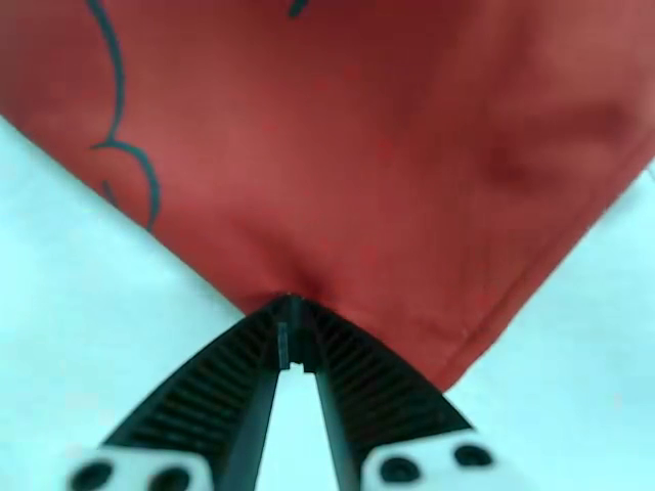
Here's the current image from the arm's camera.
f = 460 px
Which of the point at (334, 68) and the point at (147, 445) is at the front, depth-wise?
A: the point at (147, 445) B: the point at (334, 68)
=> A
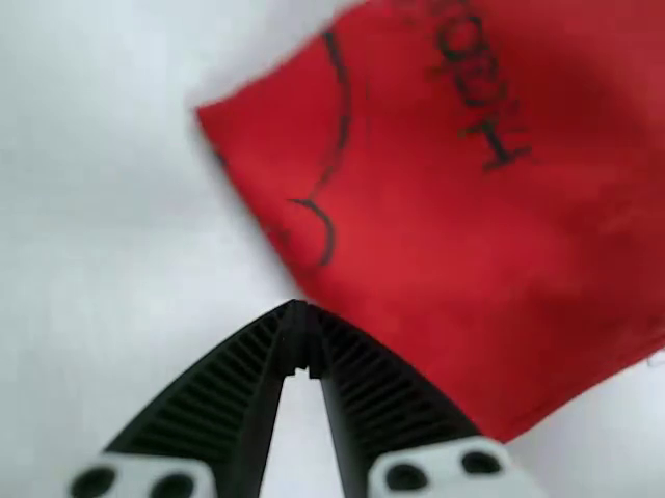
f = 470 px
Which of the point at (296, 442) and the point at (382, 228) is at the front, depth-wise?
A: the point at (382, 228) B: the point at (296, 442)
=> A
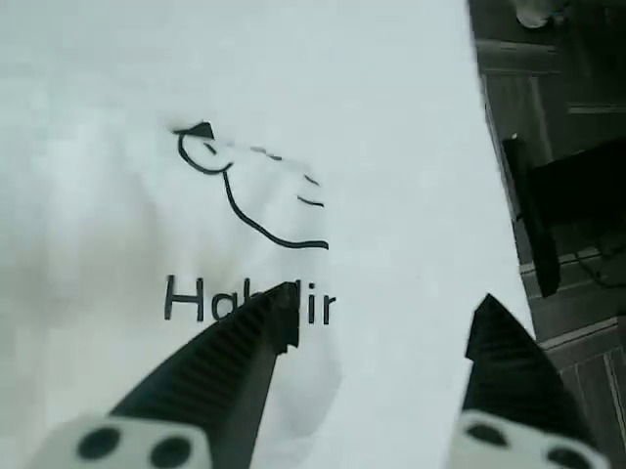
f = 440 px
Which of the point at (602, 243) and the point at (311, 227) is at the front, depth-wise?
A: the point at (602, 243) B: the point at (311, 227)
=> B
